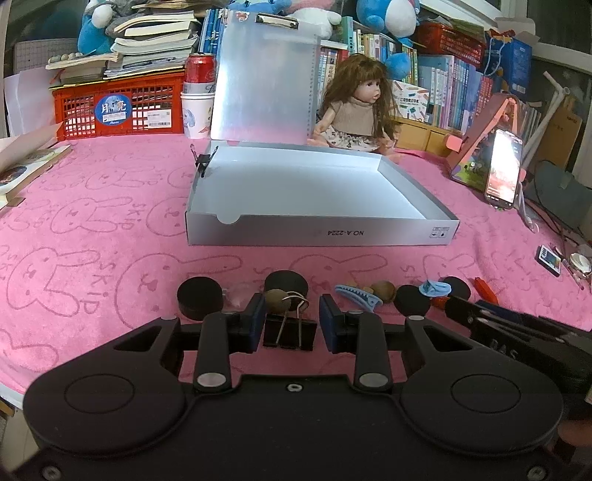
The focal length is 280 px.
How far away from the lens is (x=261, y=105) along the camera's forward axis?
53.7 centimetres

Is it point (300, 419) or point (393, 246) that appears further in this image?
point (393, 246)

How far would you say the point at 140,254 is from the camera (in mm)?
218

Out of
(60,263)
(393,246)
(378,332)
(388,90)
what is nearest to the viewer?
(378,332)

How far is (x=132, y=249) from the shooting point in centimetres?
22.2

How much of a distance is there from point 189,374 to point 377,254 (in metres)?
0.20

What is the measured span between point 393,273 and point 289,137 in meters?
0.41

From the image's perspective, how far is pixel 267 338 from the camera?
16.9 cm

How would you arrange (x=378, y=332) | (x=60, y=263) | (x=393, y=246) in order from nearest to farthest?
(x=378, y=332)
(x=60, y=263)
(x=393, y=246)

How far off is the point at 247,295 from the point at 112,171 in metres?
0.33

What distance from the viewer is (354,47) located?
1.914 ft

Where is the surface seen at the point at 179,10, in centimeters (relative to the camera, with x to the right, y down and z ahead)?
(-25.0, -48.5, 41.4)

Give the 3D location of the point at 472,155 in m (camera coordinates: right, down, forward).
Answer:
(0.402, -0.174, 0.514)

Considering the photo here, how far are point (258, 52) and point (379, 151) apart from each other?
35.1 centimetres

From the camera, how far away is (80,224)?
9.31 inches

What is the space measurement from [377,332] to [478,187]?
2.002 ft

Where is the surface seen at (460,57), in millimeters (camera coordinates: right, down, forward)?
(492, -519, 584)

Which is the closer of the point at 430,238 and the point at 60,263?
the point at 60,263

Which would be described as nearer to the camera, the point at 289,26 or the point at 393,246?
the point at 393,246

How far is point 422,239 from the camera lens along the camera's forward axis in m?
0.29

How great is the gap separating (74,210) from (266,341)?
0.28m

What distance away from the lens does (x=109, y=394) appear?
45 millimetres

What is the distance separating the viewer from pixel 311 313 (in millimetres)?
197
